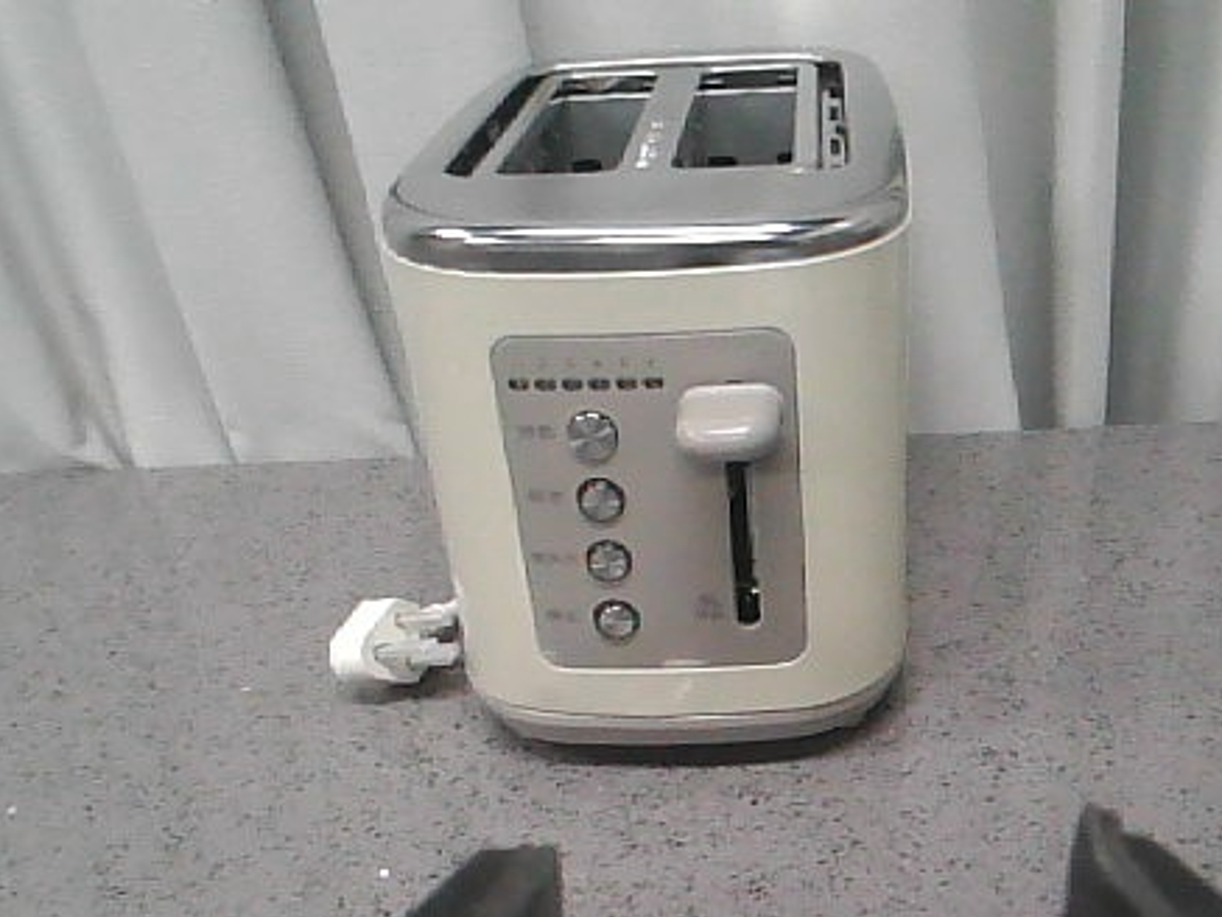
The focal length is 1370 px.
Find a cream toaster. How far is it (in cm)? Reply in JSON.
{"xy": [647, 253], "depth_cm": 35.7}
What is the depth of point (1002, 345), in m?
0.645
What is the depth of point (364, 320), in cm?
64.1
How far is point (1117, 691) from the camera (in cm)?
48.1
